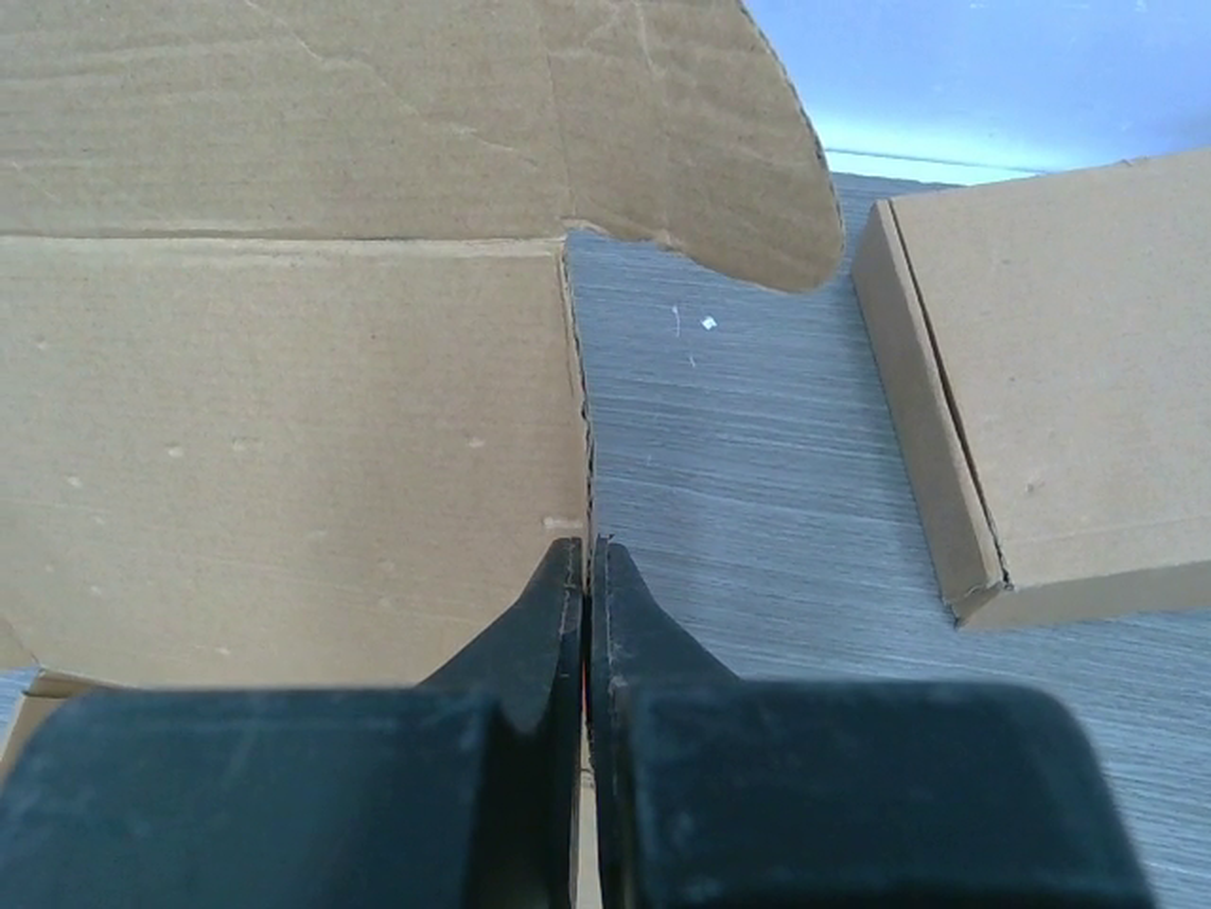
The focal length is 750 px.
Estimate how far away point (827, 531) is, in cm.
35.5
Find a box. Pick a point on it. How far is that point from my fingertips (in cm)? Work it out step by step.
Where the fingertips would meet: at (584, 552), depth ≈ 14.9 cm
Box: at (1035, 311), depth ≈ 31.5 cm
Forward = object depth - fingertip depth = 31.5 - 14.9 = 16.6 cm
Right of the fingertips ≈ 19.0 cm
Down from the fingertips ≈ -8.3 cm
Total distance = √(forward² + right² + down²) = √(16.6² + 19.0² + (-8.3)²) = 26.6 cm
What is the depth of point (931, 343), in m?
0.318
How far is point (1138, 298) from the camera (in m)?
0.313
